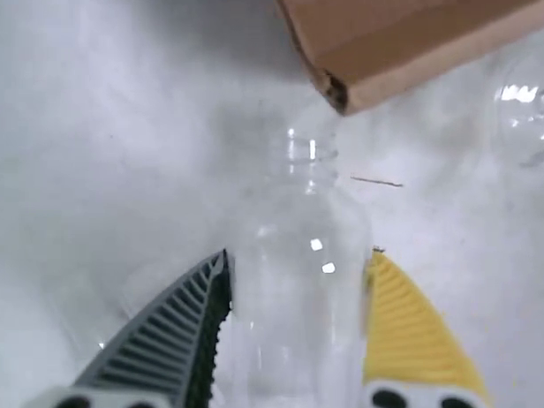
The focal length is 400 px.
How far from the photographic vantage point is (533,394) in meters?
0.156

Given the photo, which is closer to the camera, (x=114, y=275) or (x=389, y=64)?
(x=389, y=64)

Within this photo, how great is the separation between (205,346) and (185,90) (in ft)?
0.240

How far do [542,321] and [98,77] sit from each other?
17.2cm

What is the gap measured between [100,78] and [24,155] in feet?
0.120

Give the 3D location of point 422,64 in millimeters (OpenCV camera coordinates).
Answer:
(23, -21, 61)

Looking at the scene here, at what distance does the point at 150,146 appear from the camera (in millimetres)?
126

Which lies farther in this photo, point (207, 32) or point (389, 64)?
point (207, 32)

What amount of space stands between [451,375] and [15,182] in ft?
0.448

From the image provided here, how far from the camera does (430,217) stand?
13.2cm

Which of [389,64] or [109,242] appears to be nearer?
[389,64]

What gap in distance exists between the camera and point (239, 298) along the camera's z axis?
119mm

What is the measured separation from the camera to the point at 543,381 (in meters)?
0.154

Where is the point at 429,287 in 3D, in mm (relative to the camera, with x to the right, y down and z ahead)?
(56, 29, 141)

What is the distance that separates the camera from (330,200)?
0.412 feet

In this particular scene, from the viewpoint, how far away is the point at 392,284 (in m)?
0.107

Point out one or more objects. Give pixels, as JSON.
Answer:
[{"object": "cardboard box", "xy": [406, 42]}, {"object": "clear bottle", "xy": [300, 254]}]

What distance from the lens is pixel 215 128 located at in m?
0.124
